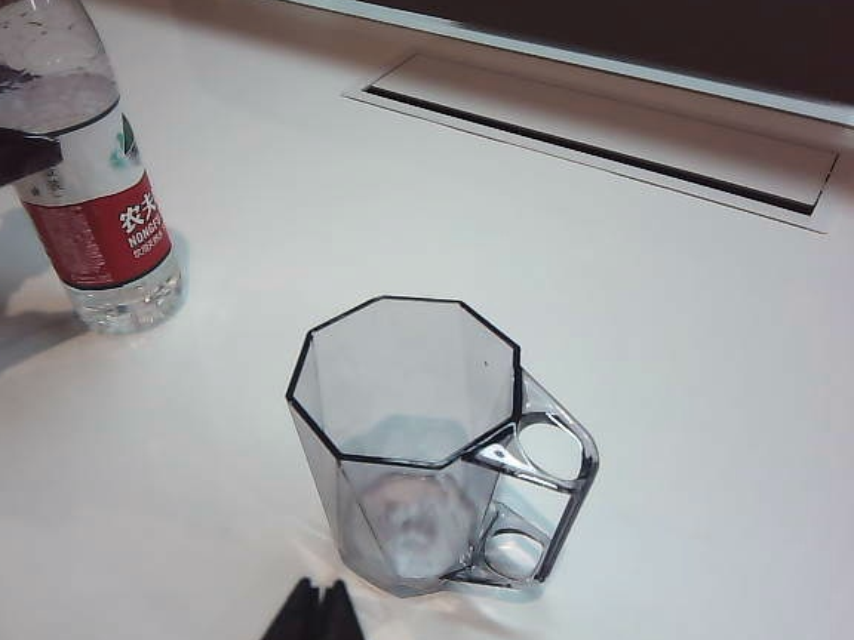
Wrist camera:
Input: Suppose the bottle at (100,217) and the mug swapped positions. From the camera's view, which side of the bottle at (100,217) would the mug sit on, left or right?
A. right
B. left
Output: B
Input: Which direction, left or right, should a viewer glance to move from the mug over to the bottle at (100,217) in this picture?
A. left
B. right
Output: A
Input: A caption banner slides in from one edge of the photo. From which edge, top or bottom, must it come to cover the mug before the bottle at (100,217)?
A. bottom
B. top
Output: A
